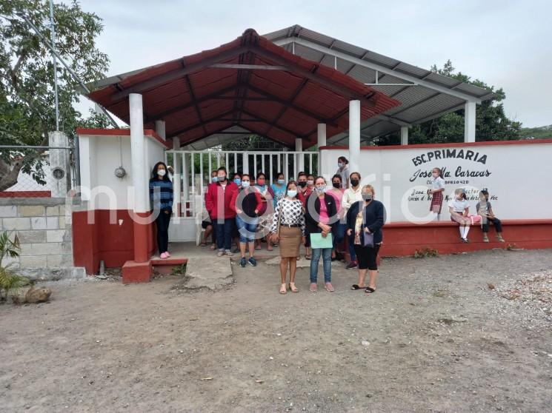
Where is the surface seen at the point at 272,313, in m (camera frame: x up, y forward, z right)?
(-1.34, 4.73, -0.05)

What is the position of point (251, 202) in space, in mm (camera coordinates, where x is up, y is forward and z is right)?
(73, 6699, -435)

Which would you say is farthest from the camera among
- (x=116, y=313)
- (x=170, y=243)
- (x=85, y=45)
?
(x=85, y=45)

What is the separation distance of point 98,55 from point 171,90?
505 centimetres

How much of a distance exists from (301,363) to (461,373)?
4.55 ft

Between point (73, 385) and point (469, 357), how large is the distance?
3.54 m

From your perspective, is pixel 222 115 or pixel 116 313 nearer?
pixel 116 313

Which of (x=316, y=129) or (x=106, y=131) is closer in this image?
(x=106, y=131)

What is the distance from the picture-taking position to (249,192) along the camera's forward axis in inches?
267

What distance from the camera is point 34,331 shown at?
4.36 metres

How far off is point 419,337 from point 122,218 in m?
5.28

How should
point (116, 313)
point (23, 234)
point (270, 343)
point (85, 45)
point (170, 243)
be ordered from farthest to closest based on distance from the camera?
point (85, 45), point (170, 243), point (23, 234), point (116, 313), point (270, 343)

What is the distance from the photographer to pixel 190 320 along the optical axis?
4574 millimetres

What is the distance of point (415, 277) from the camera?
20.4 ft

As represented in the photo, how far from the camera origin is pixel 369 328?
423 cm

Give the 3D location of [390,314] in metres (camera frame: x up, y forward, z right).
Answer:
(-1.34, 4.66, 1.42)

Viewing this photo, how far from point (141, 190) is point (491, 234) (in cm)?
689

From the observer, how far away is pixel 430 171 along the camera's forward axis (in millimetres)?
8016

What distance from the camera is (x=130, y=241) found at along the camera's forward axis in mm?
6895

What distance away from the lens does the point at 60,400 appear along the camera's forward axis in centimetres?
296

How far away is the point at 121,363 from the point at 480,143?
7.78 m

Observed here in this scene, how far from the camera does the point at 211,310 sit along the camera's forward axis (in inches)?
193

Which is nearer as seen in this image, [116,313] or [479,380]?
[479,380]
